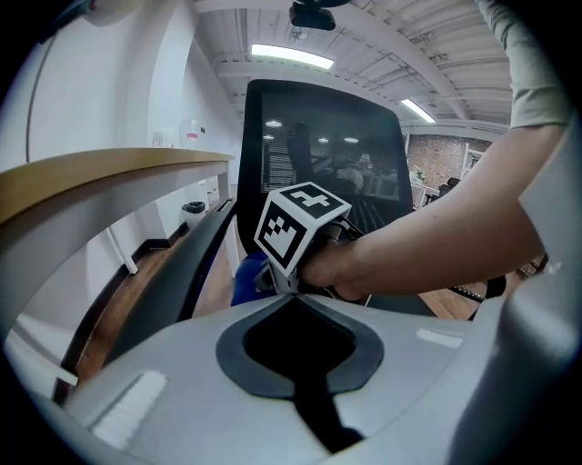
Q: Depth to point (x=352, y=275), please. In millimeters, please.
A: 114
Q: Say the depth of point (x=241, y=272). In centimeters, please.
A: 26.5
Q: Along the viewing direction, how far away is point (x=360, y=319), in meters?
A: 0.064
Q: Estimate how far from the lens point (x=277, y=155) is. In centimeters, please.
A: 27.4
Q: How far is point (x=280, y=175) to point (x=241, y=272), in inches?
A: 8.6
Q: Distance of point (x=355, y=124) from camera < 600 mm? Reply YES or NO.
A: YES
